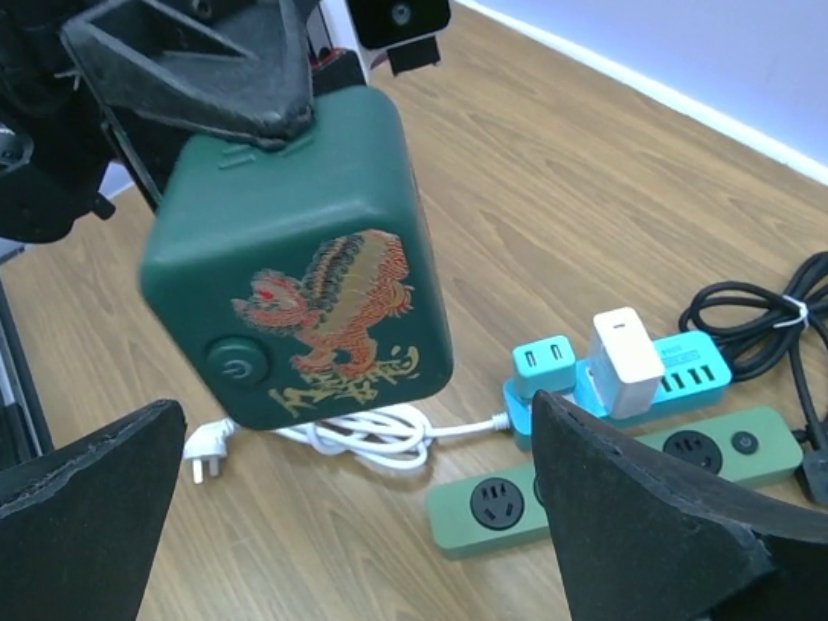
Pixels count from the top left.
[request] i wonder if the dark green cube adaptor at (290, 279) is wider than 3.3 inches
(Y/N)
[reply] N
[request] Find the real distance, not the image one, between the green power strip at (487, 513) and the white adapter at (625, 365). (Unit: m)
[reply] 0.135 metres
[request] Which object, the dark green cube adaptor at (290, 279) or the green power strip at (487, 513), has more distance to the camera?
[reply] the green power strip
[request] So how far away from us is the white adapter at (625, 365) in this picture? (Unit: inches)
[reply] 15.2 inches
